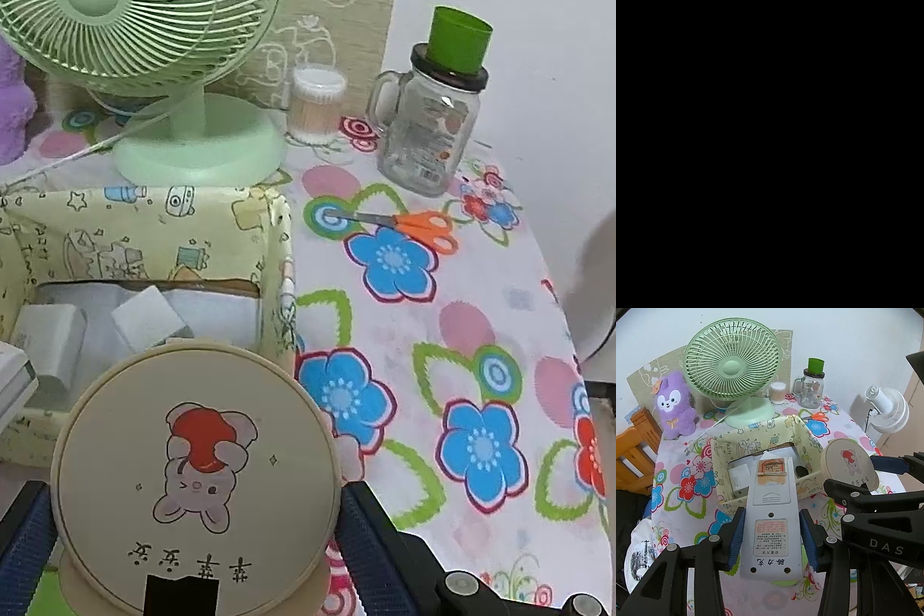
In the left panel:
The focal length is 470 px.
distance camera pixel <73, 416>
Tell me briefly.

Pixel <73, 416> is at a depth of 4.1in.

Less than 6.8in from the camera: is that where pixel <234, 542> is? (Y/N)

Y

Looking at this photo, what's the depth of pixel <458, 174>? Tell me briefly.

Pixel <458, 174> has a depth from the camera of 19.8in.

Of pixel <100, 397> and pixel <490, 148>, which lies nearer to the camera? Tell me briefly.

Between pixel <100, 397> and pixel <490, 148>, the lens is nearest to pixel <100, 397>.

